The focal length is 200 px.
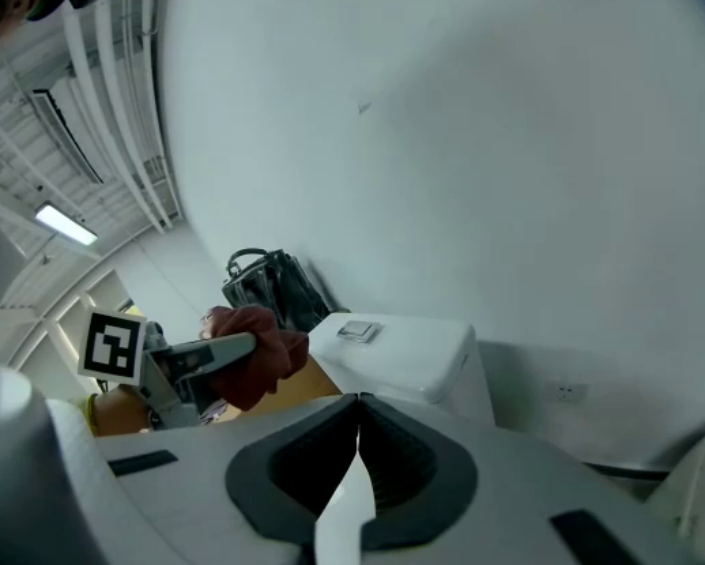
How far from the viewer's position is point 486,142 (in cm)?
19.4

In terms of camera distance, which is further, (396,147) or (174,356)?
(396,147)

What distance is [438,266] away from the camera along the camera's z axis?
0.346 m

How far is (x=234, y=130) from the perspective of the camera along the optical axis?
1.778 feet

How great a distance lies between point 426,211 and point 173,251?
4144mm

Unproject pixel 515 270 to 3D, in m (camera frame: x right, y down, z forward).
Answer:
(0.236, -0.020, 0.251)

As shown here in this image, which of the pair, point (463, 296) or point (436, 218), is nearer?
point (436, 218)

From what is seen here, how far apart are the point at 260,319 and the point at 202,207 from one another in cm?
187.6

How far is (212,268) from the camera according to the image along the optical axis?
10.437 feet

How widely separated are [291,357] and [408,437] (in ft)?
0.816

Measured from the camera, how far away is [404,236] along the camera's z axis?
363 mm

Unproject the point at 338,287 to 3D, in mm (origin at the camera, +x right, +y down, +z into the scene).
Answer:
(-46, 17, 649)

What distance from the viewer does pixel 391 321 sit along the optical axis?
33.3 cm

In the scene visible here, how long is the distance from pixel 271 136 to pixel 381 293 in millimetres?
490

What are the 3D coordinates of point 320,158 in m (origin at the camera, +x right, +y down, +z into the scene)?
(-0.067, -0.256, 0.390)

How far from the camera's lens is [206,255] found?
10.306ft

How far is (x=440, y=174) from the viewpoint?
258mm

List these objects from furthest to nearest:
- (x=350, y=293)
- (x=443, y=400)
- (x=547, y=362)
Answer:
(x=350, y=293), (x=547, y=362), (x=443, y=400)

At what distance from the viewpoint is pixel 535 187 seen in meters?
0.181

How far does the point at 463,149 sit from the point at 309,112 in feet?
0.983

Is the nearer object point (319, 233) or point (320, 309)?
point (319, 233)

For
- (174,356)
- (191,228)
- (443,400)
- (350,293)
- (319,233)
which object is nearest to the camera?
(174,356)

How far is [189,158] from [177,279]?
8.886 feet
